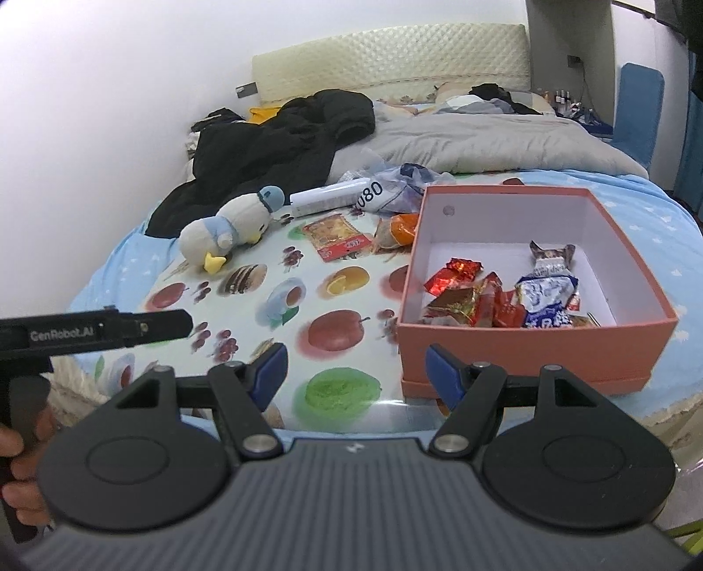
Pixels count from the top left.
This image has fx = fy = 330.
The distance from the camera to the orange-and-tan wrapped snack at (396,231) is 59 centimeters.
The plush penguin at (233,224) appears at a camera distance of 66 centimeters.
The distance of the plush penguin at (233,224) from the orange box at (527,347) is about 61 centimeters.
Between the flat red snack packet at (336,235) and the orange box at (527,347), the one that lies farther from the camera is the flat red snack packet.
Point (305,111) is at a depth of 102 centimeters.
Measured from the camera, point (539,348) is 26 centimeters away.
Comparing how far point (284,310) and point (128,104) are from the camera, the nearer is point (284,310).
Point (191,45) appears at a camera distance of 173 centimeters.
